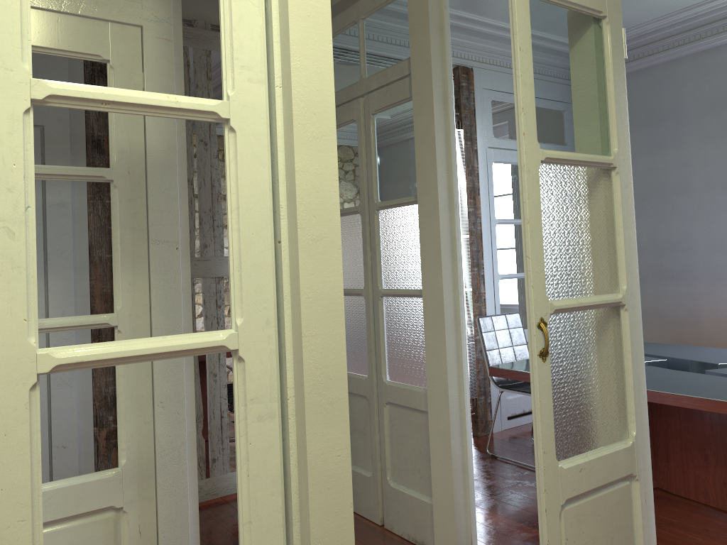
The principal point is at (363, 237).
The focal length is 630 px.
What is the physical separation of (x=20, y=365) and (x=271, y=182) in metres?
0.55

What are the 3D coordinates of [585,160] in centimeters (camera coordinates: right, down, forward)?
(67, -23, 189)

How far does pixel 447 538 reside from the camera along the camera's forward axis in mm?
2610

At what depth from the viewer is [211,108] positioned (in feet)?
3.86

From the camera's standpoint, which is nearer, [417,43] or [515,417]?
[417,43]

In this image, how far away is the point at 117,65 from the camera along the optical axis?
1.92 meters

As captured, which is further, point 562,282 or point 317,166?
point 562,282

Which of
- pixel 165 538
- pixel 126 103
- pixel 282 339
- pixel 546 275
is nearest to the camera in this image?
pixel 126 103

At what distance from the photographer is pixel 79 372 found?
10.5ft

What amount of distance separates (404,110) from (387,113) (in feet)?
0.44

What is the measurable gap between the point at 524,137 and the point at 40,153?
8.22 feet

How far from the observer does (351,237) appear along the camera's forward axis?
3347 millimetres

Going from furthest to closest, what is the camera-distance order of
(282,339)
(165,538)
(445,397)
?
(445,397), (165,538), (282,339)

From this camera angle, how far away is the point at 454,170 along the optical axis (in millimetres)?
2680

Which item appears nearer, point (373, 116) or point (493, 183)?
point (373, 116)

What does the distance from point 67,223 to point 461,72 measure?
9.75 feet

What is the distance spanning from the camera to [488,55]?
493 centimetres

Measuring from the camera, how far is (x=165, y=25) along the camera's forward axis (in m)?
2.00

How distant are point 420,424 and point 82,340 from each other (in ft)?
5.80

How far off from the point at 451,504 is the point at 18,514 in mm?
1978

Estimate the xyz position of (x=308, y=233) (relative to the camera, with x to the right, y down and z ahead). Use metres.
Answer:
(-0.11, -0.01, 1.23)

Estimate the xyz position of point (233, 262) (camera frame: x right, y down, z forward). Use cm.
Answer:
(-25, 5, 119)

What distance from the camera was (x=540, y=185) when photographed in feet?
5.86
